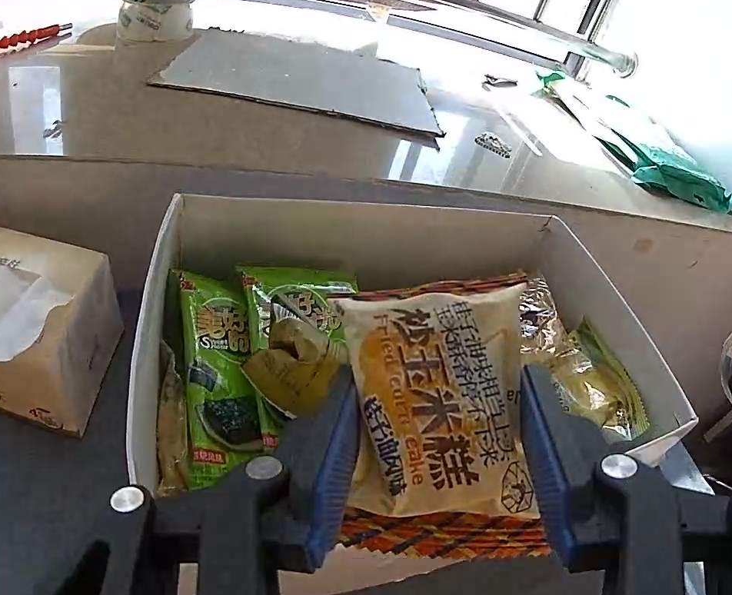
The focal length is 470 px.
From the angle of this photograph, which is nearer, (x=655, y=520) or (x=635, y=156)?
(x=655, y=520)

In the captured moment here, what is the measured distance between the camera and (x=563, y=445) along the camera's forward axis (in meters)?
0.086

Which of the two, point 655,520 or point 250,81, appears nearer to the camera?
point 655,520

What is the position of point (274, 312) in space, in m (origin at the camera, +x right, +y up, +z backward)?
(-0.045, -0.008, -0.230)

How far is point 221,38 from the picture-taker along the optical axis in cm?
48.2

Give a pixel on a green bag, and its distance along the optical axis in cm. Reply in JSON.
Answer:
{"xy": [674, 165], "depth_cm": 49.0}

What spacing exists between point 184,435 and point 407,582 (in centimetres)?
15.3

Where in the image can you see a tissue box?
(17, 346)

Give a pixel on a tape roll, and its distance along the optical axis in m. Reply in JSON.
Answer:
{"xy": [155, 19], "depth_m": 0.422}

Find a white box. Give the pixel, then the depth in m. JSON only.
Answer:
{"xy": [367, 227], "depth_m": 0.309}

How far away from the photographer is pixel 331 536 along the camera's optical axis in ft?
0.267

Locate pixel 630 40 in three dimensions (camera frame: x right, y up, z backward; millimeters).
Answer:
(510, 508, -726)

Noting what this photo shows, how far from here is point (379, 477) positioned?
0.112 metres

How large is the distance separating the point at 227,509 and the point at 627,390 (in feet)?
0.937

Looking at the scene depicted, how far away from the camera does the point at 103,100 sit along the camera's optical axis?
32.4 cm

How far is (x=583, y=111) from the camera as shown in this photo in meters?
0.599

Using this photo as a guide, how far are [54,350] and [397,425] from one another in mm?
203

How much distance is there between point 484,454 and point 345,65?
49.1 cm

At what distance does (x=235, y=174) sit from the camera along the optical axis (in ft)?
0.985

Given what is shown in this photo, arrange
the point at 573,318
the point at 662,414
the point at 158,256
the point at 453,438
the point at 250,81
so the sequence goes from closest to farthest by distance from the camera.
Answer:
the point at 453,438, the point at 158,256, the point at 662,414, the point at 573,318, the point at 250,81

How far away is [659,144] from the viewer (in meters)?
0.547
